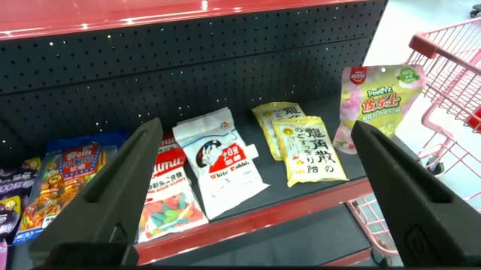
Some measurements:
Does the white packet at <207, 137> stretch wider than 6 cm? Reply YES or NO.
YES
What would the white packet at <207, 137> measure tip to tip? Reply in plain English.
It measures roughly 21.5 cm.
